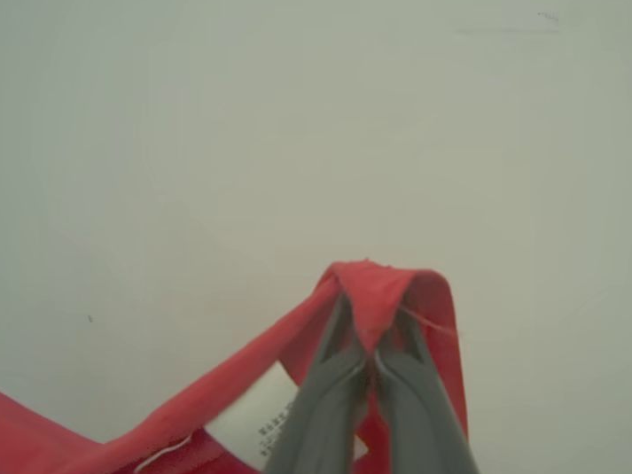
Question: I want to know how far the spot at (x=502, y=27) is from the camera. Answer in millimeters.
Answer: approximately 347 millimeters

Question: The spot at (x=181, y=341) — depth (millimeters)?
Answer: approximately 506 millimeters

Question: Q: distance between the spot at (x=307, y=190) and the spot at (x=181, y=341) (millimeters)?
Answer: approximately 231 millimeters

